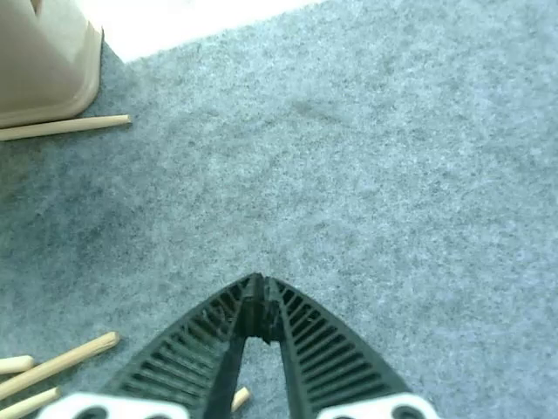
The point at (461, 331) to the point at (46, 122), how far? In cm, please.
21.7 centimetres
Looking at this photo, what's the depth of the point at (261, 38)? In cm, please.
21.3 centimetres
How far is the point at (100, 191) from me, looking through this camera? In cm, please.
18.4 centimetres
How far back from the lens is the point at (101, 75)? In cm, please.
21.1 centimetres
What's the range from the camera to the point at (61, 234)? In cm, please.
17.8 centimetres
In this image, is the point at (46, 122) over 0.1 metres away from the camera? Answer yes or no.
yes
